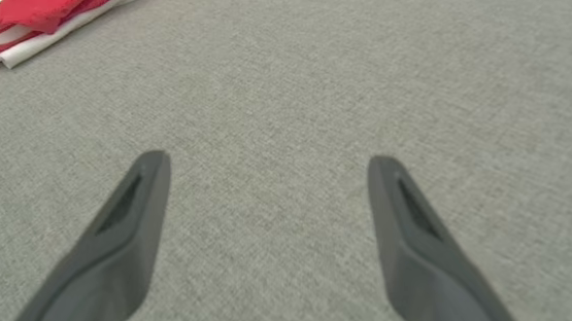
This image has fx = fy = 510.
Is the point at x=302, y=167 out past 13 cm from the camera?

yes

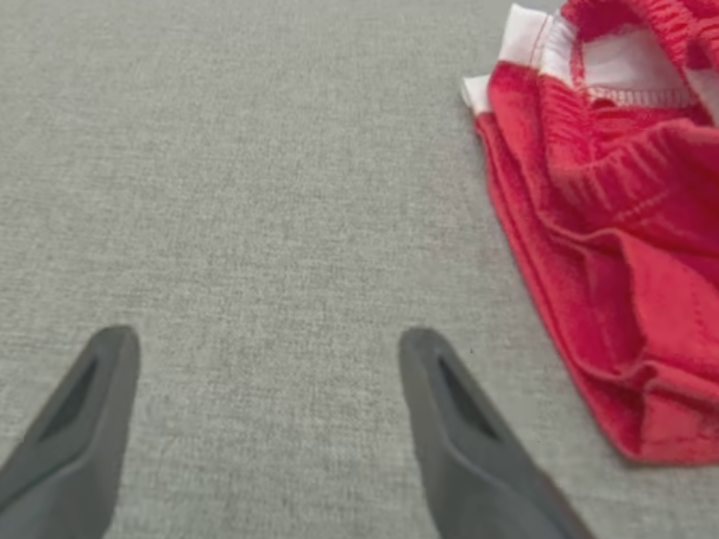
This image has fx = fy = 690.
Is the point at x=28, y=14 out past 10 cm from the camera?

yes

